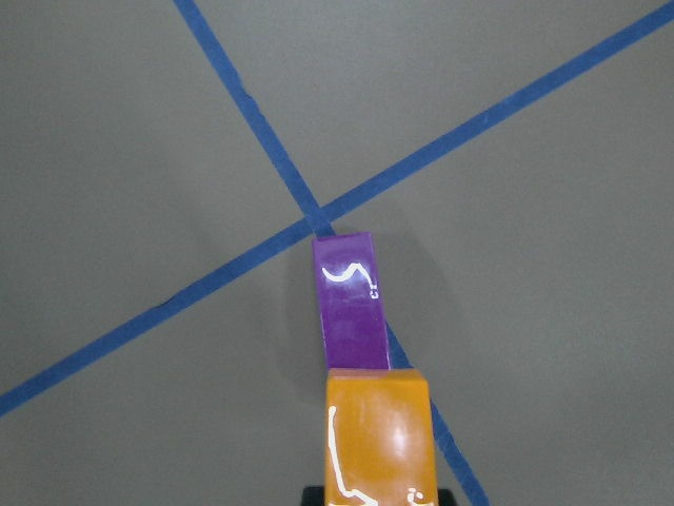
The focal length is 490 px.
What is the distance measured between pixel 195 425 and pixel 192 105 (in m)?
0.180

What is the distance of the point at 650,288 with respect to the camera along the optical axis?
0.271 metres

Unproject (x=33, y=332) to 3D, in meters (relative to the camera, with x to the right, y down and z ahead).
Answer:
(-0.172, 0.046, 0.273)

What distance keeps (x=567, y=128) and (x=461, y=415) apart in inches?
6.76

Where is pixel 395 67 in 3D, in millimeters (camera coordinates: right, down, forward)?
(32, -104, 276)

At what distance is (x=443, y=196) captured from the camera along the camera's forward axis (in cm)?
27.4

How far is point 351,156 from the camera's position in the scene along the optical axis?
27.5 cm

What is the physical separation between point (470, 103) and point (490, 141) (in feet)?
0.080

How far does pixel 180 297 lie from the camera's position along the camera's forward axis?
10.76 inches

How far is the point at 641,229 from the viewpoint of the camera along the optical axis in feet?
0.894

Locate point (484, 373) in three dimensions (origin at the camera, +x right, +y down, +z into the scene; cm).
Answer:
(8.2, 6.8, 27.1)

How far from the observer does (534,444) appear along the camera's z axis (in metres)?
0.269

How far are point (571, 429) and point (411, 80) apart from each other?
0.214m

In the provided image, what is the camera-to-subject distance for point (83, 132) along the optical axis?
0.906ft

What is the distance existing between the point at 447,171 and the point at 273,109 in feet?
0.342

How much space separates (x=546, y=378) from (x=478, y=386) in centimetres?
3.8

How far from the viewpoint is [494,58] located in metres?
0.276

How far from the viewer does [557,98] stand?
275 millimetres
